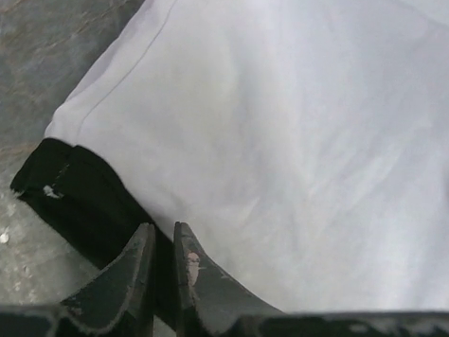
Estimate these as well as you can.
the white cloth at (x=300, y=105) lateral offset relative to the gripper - 57 millimetres right.
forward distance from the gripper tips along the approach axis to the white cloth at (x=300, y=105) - 52 millimetres.
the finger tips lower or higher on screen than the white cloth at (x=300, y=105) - Lower.
